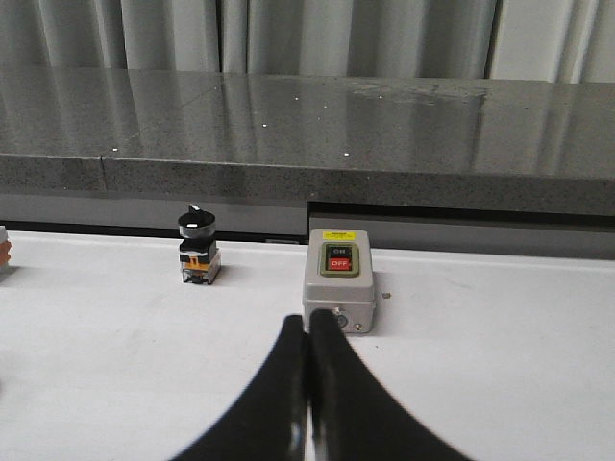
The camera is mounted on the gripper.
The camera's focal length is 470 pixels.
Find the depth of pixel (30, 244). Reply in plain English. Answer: Pixel (30, 244) is at a depth of 53 cm.
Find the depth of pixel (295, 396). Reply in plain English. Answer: Pixel (295, 396) is at a depth of 8 cm.
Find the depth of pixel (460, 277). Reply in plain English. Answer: Pixel (460, 277) is at a depth of 48 cm.
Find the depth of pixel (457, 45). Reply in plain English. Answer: Pixel (457, 45) is at a depth of 106 cm.
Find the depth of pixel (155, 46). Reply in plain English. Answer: Pixel (155, 46) is at a depth of 110 cm.
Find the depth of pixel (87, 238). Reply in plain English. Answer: Pixel (87, 238) is at a depth of 55 cm.
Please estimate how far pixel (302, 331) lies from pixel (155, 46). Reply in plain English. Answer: Going straight from pixel (302, 331) to pixel (155, 46) covers 114 cm.
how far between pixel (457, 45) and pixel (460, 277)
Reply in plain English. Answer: From pixel (457, 45) to pixel (460, 277) it is 75 cm.
